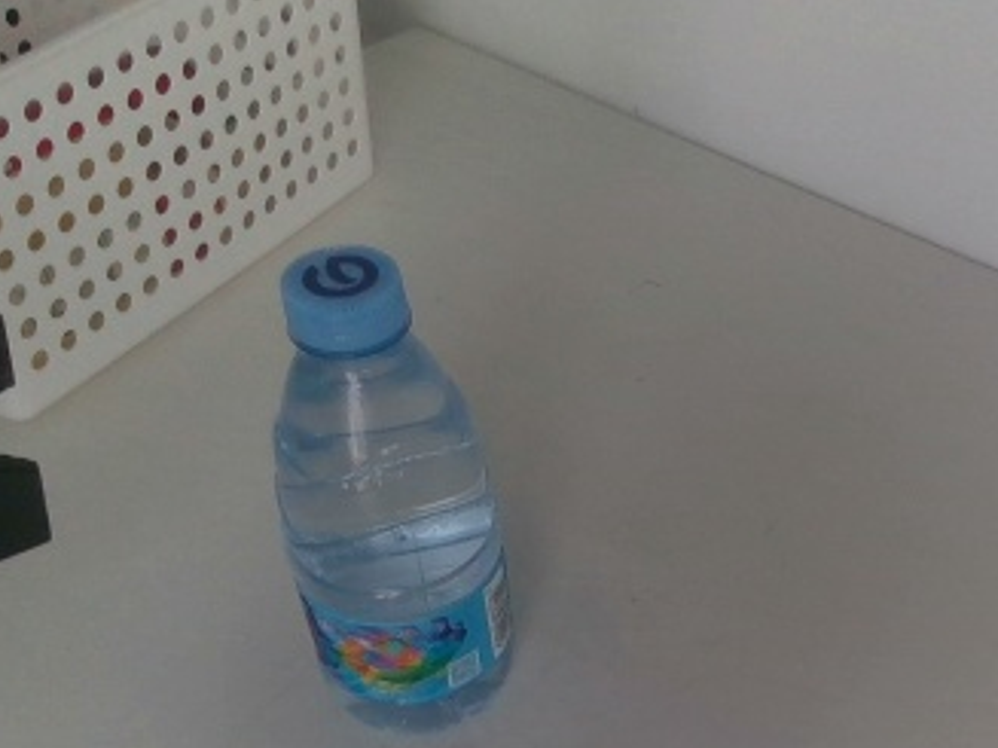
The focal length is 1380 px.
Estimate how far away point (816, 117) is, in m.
0.669
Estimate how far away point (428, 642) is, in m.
0.421
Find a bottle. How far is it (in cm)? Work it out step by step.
Pixel: (389, 517)
Edges: (280, 501), (484, 450)
Apparent size = √((484 − 280)² + (501 − 450)²) = 210 px
Real size ≈ 6.0 cm
Distance from the camera = focal length × real size ÷ apparent size = 1380 × 6.0 ÷ 210 = 39.4 cm
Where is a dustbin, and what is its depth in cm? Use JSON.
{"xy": [93, 148], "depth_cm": 54.4}
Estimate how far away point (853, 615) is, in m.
0.507
